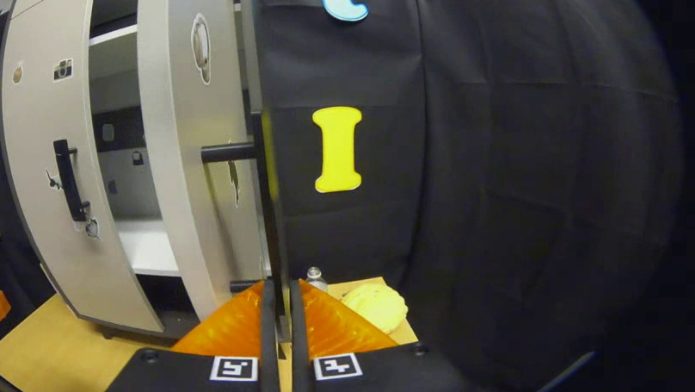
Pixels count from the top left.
<question>Depth-wise, the surface at (181, 208) or the surface at (352, 50): which comes first?</question>
<answer>the surface at (181, 208)</answer>
<question>Under 54 millimeters from the camera, the surface at (205, 331)? True or false?</question>
<answer>false</answer>
<question>Length of the straight line joining the surface at (427, 248) and the surface at (162, 22)?</question>
<answer>936 millimeters</answer>
